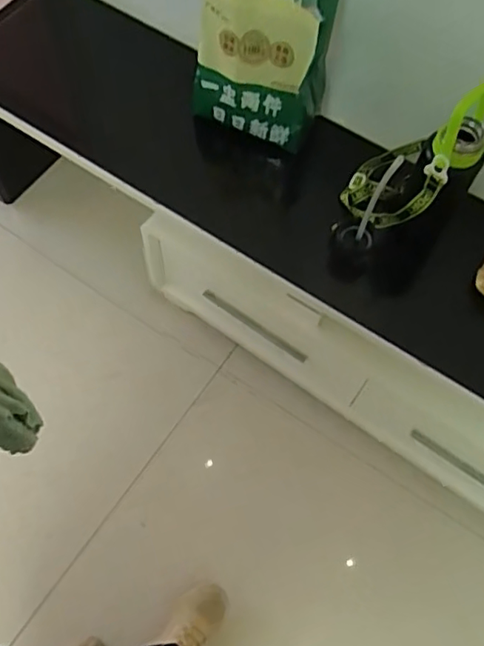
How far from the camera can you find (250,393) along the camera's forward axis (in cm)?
145.0

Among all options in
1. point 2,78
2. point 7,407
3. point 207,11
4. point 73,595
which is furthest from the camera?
point 2,78

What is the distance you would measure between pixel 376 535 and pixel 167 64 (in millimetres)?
1198

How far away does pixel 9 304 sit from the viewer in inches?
64.23

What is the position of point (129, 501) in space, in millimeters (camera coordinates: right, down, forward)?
(-263, 415, 1328)

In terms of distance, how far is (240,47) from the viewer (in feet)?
3.453

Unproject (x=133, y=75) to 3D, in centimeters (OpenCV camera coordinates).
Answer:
(-24.4, -55.0, 134.1)

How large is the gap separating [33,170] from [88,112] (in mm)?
341

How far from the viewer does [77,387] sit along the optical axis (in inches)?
58.94

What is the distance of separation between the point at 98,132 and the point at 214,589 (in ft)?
3.452

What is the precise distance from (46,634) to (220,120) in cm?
111.2

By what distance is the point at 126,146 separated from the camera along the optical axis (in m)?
1.373

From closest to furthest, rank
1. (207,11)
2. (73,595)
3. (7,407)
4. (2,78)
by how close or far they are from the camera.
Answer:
(7,407), (207,11), (73,595), (2,78)

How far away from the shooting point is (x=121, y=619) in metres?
1.188

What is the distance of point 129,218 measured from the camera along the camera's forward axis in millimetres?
1580

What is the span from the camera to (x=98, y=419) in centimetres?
144.2

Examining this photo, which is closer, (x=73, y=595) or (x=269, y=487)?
(x=73, y=595)

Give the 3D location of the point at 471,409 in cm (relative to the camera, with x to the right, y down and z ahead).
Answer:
(41.6, 15.9, 106.6)

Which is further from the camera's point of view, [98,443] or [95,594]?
[98,443]

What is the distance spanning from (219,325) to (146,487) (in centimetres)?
43.1

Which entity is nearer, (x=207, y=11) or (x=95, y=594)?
(x=207, y=11)

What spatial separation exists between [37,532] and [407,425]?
0.866m

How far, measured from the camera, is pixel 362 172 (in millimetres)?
1170
